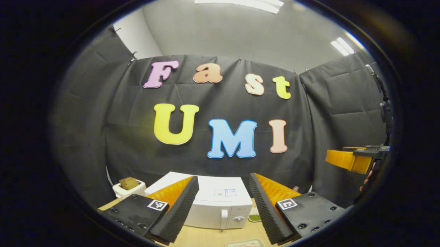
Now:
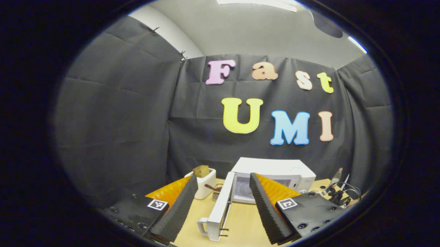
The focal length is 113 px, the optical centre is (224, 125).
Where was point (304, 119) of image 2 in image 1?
[249, 129]
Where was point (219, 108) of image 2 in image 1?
[151, 115]
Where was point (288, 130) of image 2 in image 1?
[229, 141]
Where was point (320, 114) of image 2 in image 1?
[271, 122]
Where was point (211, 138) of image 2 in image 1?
[141, 149]
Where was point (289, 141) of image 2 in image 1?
[230, 154]
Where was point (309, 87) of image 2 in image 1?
[260, 92]
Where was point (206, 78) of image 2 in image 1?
[145, 81]
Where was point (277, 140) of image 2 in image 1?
[215, 152]
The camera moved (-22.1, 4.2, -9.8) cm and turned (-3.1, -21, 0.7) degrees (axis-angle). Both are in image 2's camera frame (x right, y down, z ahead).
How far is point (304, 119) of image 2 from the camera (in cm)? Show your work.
Match in image 1: (249, 129)
Lens distortion: too large to triangulate
Depth by eye ≈ 83.7 cm
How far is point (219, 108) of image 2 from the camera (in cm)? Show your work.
Match in image 1: (151, 115)
Lens distortion: too large to triangulate
Depth by eye ≈ 99.2 cm
